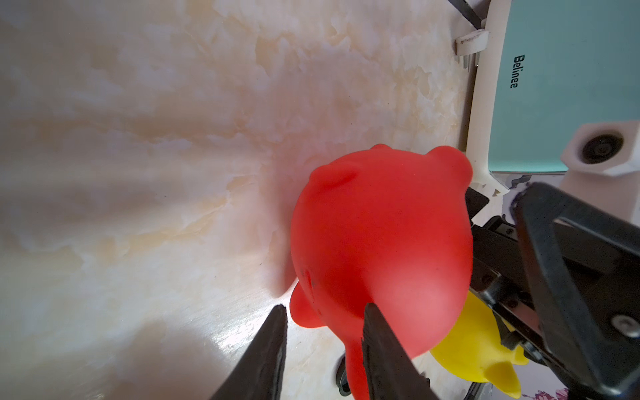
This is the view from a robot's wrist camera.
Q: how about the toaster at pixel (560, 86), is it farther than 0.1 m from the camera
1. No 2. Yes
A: 2
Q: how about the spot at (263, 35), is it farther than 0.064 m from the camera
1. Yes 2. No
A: 1
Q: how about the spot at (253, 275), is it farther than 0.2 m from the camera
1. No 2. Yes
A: 1
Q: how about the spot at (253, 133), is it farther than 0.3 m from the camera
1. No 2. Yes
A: 1
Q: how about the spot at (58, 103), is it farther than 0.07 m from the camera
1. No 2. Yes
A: 2
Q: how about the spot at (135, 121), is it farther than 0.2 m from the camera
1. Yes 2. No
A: 2
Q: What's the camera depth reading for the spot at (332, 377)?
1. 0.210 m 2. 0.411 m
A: 1
